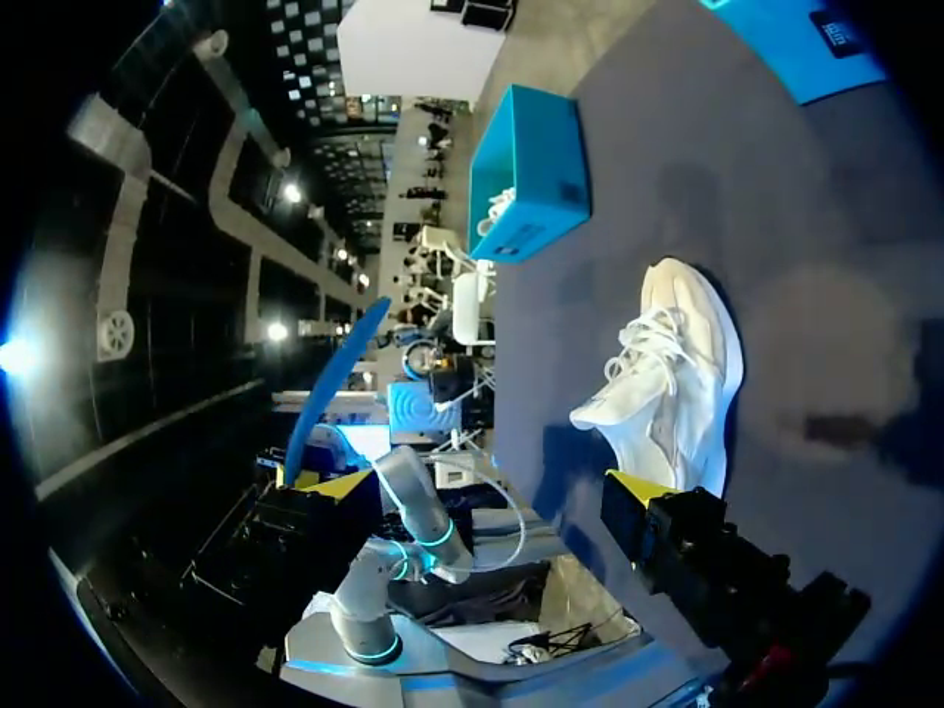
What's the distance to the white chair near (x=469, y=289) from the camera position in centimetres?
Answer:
182.6 cm
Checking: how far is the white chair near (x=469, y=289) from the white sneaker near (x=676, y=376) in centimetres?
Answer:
168.3 cm
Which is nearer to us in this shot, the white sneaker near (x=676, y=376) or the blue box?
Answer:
the white sneaker
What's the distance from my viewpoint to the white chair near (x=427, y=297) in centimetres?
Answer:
462.9 cm
